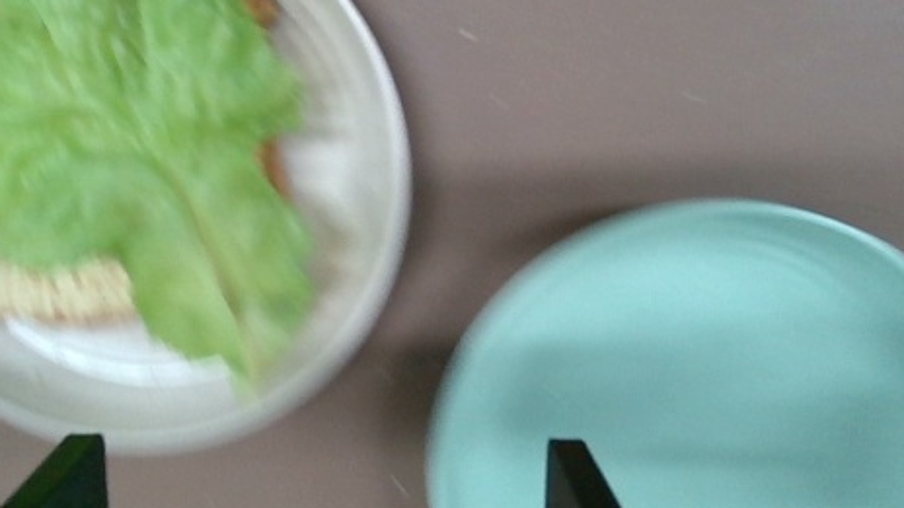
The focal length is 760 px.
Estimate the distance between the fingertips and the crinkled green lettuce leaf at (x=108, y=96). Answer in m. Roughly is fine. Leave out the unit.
0.14

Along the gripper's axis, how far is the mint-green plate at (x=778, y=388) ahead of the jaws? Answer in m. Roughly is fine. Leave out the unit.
0.11

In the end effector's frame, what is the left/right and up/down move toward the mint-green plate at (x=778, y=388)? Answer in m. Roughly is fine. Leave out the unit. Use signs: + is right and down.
[0.16, 0.03]

